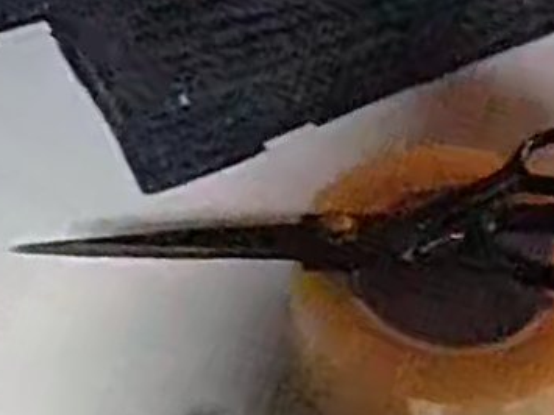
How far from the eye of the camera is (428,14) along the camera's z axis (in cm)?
48.6

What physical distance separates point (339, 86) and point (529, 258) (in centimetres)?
14.9

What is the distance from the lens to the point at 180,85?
477mm

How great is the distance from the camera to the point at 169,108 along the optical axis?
47.3 cm

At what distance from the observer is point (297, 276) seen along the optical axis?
38.5 centimetres

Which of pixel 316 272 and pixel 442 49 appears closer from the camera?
pixel 316 272

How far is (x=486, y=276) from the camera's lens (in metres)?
0.375

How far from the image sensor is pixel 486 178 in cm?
40.5

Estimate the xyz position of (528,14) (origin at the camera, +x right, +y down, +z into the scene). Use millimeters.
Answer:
(128, -98, 512)

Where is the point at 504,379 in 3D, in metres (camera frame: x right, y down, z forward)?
(0.083, 0.062, 0.370)

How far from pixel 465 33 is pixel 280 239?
0.178m

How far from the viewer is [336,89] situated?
19.23 inches

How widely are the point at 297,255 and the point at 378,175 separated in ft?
0.171

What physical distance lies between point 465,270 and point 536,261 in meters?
0.026

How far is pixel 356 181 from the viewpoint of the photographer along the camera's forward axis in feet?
1.337

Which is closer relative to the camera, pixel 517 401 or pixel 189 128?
pixel 517 401

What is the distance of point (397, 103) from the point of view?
49.7 centimetres

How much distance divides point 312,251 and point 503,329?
0.075 metres

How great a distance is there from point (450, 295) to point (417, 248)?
2.1 centimetres

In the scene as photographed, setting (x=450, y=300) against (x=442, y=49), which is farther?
(x=442, y=49)

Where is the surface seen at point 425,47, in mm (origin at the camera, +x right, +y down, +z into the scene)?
(73, -79, 497)
